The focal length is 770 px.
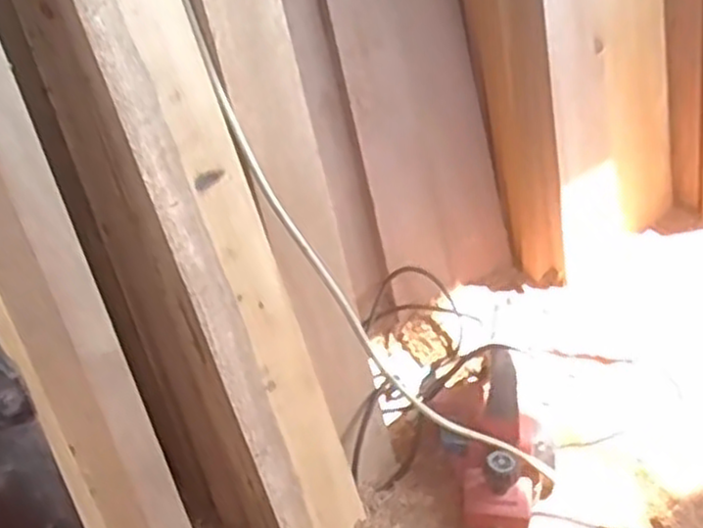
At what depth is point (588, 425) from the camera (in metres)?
1.002

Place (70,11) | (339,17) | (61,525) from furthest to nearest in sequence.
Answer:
(339,17) → (70,11) → (61,525)

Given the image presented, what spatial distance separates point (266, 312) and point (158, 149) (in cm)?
20.0

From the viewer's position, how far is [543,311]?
1.125m

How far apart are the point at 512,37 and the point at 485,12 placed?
77 mm

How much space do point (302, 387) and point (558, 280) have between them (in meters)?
0.574

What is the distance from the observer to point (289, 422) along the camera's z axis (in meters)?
0.803

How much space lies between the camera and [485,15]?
121.7cm

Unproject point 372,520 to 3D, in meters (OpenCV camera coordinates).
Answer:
(0.024, 0.301, 0.892)

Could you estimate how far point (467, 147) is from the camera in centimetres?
124.0

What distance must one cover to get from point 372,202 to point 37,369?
27.35 inches

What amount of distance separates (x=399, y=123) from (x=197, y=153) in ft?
1.759

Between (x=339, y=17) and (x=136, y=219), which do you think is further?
(x=339, y=17)

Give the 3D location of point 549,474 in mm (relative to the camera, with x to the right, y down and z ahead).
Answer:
(239, 255, 926)

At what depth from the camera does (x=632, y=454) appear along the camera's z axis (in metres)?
0.979

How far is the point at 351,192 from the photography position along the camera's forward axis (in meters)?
1.210

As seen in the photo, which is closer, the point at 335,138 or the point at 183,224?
the point at 183,224

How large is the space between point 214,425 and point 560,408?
0.463 m

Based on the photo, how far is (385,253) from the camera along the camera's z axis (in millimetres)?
1220

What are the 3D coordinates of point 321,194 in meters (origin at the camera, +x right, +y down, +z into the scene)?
(-0.034, -0.078, 0.866)

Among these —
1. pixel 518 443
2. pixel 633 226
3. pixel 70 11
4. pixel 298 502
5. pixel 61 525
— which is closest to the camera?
pixel 61 525

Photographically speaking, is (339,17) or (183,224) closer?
(183,224)

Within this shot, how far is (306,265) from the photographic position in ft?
2.810
